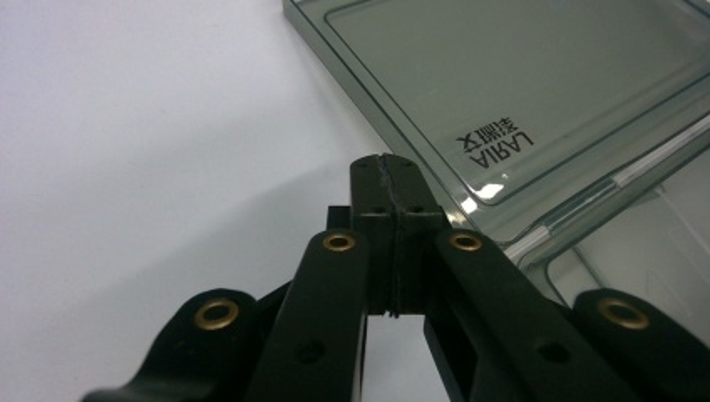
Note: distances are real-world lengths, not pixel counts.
Could you work out the distance between the spot at (488, 288) and the spot at (102, 121)?
=> 13.5 centimeters.
How far away does the spot at (615, 283) sit from the point where this was shot?
=> 13.7 centimeters.
In this picture, how far from the camera is the spot at (97, 116)?
=> 12.6 centimeters.
Give me the depth of the spot at (102, 121).
=> 12.6 centimeters.
In the actual world, the spot at (97, 116) is how far from the spot at (133, 285)?
=> 6.2 centimeters.
I need the actual distance from the spot at (118, 143) to the spot at (253, 87), not the on-screen one.
=> 5.2 centimeters.
farther from camera: the spot at (253, 87) than the spot at (133, 285)?
=> Yes.
nearer the camera? the spot at (488, 288) or the spot at (118, 143)
=> The spot at (488, 288).
